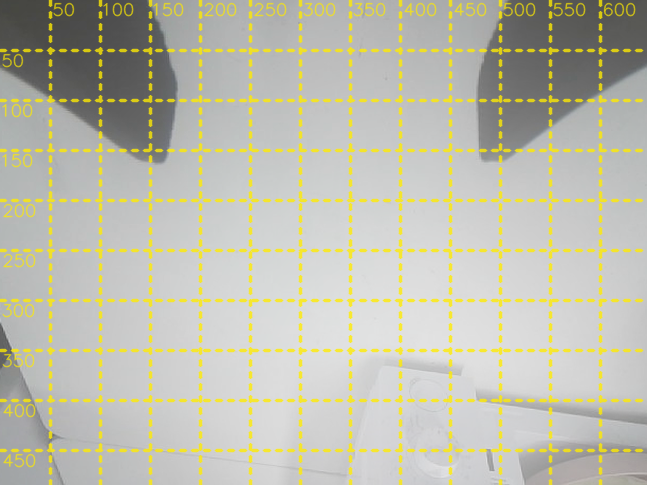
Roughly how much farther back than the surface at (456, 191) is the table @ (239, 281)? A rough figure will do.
~0.07 meters
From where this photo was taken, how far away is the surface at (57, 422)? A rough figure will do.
~0.65 meters
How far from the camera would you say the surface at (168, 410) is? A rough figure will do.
~0.62 meters
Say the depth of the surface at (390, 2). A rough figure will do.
~0.34 meters
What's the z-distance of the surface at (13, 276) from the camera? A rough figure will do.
~0.50 meters
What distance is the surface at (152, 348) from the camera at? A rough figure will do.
~0.55 meters
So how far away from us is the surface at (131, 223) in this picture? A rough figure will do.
~0.45 meters
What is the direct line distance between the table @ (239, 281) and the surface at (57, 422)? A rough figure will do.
~0.36 meters
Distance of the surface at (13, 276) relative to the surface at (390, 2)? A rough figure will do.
~0.42 meters
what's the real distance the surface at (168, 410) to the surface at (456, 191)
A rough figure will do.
~0.42 meters
